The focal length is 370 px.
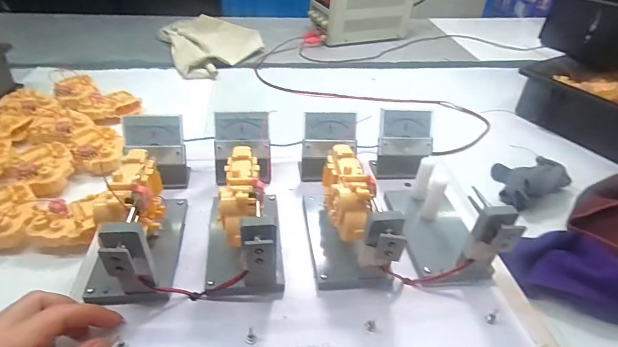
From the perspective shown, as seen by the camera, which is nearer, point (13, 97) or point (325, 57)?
point (13, 97)

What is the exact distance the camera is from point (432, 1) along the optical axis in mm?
2346

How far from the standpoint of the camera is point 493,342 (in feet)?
0.97

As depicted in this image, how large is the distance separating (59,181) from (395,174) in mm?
444

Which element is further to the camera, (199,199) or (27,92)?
(27,92)

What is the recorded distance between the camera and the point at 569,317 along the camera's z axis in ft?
1.31

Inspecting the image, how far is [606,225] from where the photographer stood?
50.4 centimetres

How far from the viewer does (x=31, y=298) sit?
0.26 metres

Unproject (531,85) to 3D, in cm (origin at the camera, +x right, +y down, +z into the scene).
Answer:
(41.8, -16.6, 71.7)

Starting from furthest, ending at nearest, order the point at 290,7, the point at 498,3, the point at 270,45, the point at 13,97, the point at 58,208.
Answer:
the point at 290,7 > the point at 498,3 > the point at 270,45 > the point at 13,97 > the point at 58,208

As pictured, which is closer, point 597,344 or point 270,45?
point 597,344

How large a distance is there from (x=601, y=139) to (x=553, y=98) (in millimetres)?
104

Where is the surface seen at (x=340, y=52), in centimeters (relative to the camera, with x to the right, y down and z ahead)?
(8.1, -31.8, 98.5)

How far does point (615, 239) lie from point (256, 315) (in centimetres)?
47.9

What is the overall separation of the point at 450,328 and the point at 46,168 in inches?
19.97

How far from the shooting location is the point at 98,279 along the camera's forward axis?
0.956 feet

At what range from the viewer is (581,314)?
0.40 meters

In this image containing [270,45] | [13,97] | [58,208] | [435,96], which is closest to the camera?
[58,208]

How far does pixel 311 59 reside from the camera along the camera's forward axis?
3.071 feet

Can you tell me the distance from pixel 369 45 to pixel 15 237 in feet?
2.99

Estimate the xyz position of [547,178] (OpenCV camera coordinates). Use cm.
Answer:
(33.1, 0.8, 52.6)

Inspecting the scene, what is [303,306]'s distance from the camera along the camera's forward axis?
0.31 metres

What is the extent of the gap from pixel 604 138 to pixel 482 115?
0.632ft
